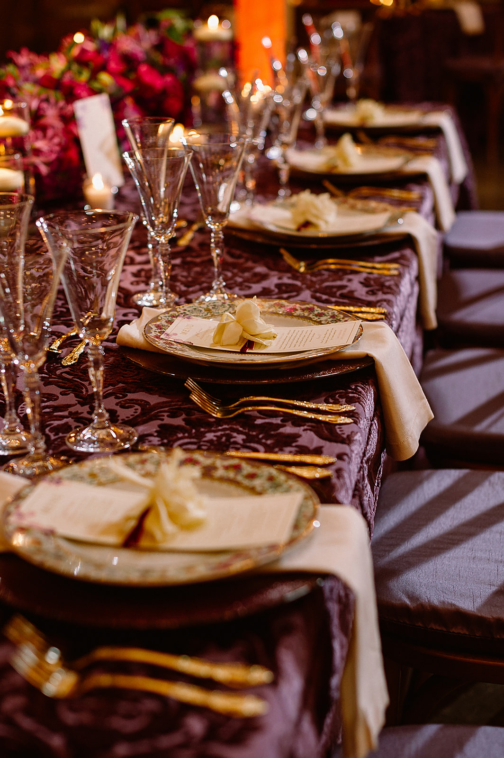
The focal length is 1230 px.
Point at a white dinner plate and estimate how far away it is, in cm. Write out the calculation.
Location: (251, 357)
Edges: (146, 337), (362, 328)
Apparent size = sqrt((362 - 146)**2 + (337 - 328)**2) = 216 px
Real size ~ 23.2 cm
Distance = focal length * real size / apparent size = 1230 * 23.2 / 216 = 132.1 cm
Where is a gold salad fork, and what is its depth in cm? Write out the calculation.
Location: (139, 655)
Edges: (4, 635), (273, 678)
Apparent size = sqrt((273 - 4)**2 + (678 - 635)**2) = 272 px
Real size ~ 19.6 cm
Distance = focal length * real size / apparent size = 1230 * 19.6 / 272 = 88.6 cm
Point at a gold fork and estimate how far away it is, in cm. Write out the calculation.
Location: (87, 682)
Edges: (10, 662), (267, 707)
Apparent size = sqrt((267 - 10)**2 + (707 - 662)**2) = 261 px
Real size ~ 18.5 cm
Distance = focal length * real size / apparent size = 1230 * 18.5 / 261 = 87.2 cm
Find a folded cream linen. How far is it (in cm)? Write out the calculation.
Location: (388, 376)
Edges: (136, 319), (427, 401)
Apparent size = sqrt((427 - 136)**2 + (401 - 319)**2) = 302 px
Real size ~ 31.7 cm
Distance = focal length * real size / apparent size = 1230 * 31.7 / 302 = 129.1 cm
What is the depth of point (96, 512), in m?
0.97
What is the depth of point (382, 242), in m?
1.72
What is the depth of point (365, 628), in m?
0.98
